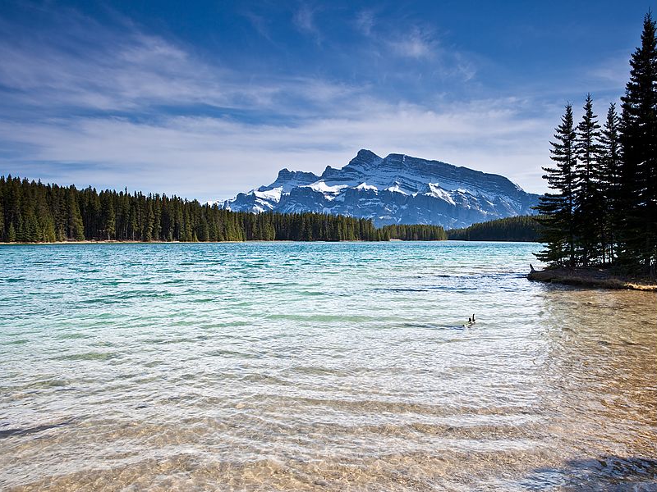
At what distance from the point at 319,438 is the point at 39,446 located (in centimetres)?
386

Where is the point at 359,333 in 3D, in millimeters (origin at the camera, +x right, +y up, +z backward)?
(1004, -2818, -12892)

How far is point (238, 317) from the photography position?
15.8 m

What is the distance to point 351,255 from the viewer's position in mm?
76757

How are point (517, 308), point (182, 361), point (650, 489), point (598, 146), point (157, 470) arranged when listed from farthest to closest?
point (598, 146)
point (517, 308)
point (182, 361)
point (157, 470)
point (650, 489)

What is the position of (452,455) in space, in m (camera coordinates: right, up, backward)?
(1.58, -2.66, -5.03)

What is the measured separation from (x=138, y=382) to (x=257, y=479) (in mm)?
4860

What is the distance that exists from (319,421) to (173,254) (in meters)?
73.8

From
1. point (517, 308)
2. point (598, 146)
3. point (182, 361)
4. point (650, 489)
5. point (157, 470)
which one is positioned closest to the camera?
point (650, 489)

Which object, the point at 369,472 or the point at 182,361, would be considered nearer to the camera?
the point at 369,472

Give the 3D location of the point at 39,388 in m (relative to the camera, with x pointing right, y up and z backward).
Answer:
(-5.68, -2.81, -8.14)

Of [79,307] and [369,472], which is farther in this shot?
[79,307]

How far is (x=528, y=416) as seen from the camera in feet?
20.2

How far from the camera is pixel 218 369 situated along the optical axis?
9209 millimetres

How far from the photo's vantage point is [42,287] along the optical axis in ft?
84.9

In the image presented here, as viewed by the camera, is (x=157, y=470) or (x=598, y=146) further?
(x=598, y=146)

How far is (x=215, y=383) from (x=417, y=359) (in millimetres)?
4694

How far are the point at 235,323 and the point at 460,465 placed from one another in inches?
438

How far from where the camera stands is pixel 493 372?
28.0 ft

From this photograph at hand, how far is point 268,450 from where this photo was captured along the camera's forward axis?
5.34 m

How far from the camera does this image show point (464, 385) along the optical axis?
25.4 ft

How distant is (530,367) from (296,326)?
7.63 metres

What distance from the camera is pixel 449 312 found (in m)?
16.7
